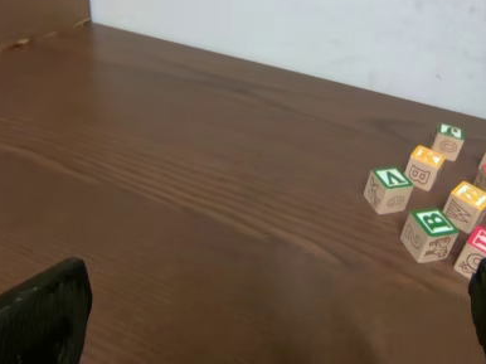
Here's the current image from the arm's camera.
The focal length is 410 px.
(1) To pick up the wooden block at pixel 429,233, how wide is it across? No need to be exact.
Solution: 41 mm wide.
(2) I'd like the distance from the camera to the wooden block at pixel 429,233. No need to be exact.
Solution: About 320 mm.
